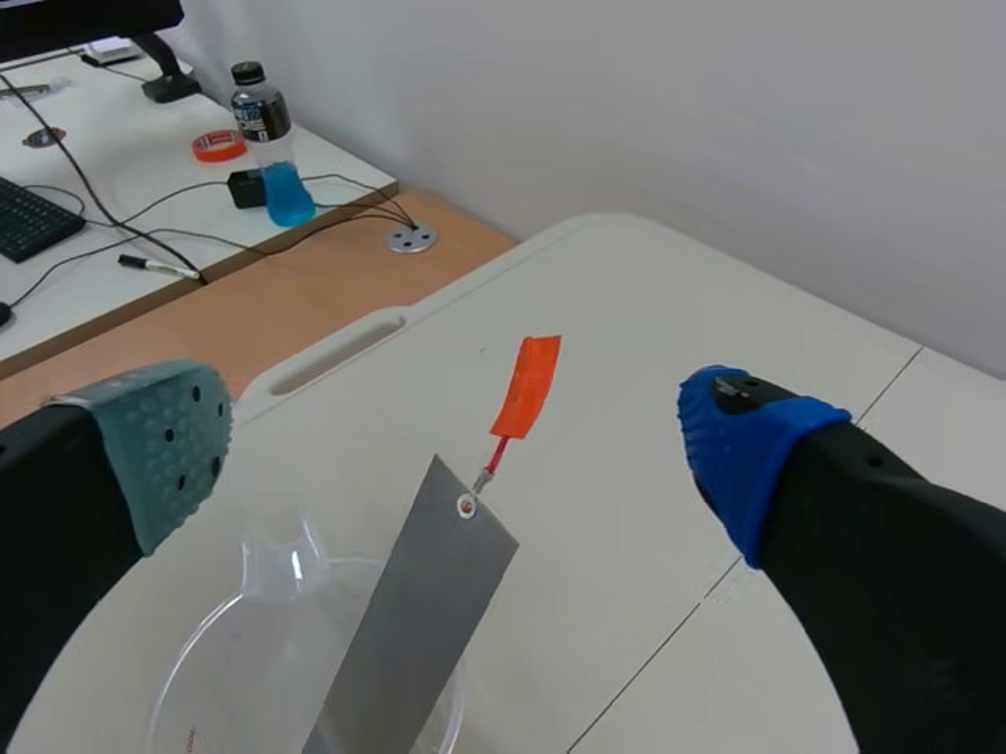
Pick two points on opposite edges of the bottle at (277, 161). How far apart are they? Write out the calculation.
Actual size ≈ 22.6 cm
Opposite edges: (244, 63), (298, 224)
Size in pixels = √((298 − 244)² + (224 − 63)²) = 170 px
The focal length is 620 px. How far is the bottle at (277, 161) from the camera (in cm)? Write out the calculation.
Depth = focal length × actual size / size in pixels = 620 × 22.6 / 170 = 82.4 cm
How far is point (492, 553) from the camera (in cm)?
17.6
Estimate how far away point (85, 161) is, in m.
1.117
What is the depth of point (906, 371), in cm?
38.2
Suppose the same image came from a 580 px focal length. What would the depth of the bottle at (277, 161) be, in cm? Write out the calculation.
Depth = focal length × actual size / size in pixels = 580 × 22.6 / 170 = 77.1 cm
